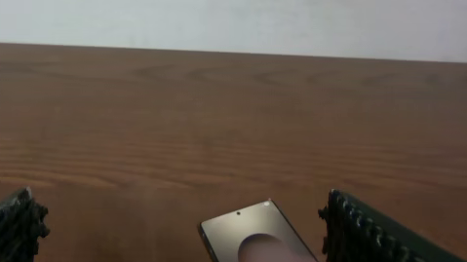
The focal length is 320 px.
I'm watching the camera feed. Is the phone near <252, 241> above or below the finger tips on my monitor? Below
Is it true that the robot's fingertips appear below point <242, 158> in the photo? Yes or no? Yes
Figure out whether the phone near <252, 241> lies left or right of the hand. Right
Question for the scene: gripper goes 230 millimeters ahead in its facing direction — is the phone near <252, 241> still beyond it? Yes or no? No
